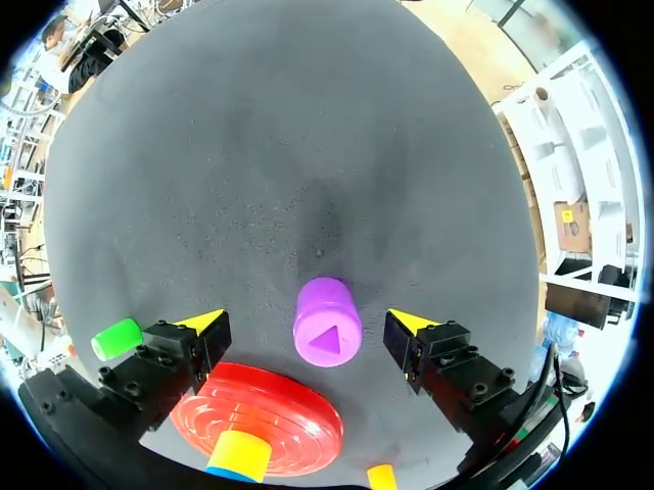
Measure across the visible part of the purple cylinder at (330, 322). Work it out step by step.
True span ≈ 2.8 cm
Opposite edges: (294, 322), (361, 322)
Span in pixels = 361 - 294 = 67 px
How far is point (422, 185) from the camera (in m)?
0.13
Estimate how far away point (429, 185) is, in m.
0.13
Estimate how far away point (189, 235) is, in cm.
13.6
